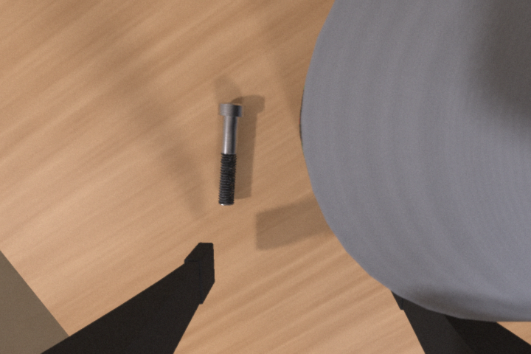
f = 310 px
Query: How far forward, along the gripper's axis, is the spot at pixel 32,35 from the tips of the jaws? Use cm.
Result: approx. 2.2 cm
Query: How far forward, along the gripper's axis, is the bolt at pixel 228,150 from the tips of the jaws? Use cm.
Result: approx. 1.3 cm
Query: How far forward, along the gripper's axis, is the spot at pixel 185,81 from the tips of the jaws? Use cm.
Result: approx. 2.3 cm
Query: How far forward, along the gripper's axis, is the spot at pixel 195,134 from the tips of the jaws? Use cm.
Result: approx. 2.3 cm
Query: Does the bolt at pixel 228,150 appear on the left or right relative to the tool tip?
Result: left
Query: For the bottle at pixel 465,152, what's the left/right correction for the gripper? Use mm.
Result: 15 mm right
